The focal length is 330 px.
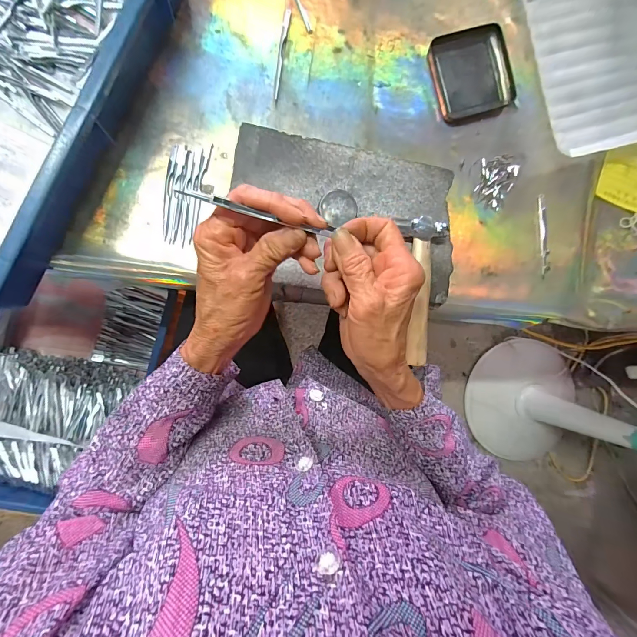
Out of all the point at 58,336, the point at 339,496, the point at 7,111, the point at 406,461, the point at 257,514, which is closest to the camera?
the point at 257,514

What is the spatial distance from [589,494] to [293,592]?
1.305 m

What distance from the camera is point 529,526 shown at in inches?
10.67

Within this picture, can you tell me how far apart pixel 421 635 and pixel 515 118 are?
54.5 centimetres

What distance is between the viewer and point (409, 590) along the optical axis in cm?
17.4

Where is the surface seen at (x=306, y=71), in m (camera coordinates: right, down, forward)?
(-0.014, -0.295, 0.391)

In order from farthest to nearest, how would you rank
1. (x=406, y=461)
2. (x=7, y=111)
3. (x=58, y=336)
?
(x=58, y=336)
(x=7, y=111)
(x=406, y=461)

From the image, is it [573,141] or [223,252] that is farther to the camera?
[573,141]

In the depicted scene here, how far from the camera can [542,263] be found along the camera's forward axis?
439mm

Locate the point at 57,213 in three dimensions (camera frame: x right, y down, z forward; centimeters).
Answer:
(-25.1, -10.1, 31.4)

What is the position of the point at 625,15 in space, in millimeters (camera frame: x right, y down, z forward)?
(430, -423, 457)

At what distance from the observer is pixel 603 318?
483mm

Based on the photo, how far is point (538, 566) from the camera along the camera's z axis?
228 mm

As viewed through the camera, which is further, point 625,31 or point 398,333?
point 625,31

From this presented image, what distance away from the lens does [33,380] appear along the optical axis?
546 millimetres

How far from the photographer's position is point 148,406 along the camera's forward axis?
0.245 m

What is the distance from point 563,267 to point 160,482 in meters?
0.545

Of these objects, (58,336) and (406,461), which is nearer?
(406,461)

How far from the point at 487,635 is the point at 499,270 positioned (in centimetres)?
38.6

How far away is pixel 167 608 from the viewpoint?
0.503ft

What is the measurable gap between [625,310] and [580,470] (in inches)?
38.03

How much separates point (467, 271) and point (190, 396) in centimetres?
36.3

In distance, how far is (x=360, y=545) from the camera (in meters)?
0.198
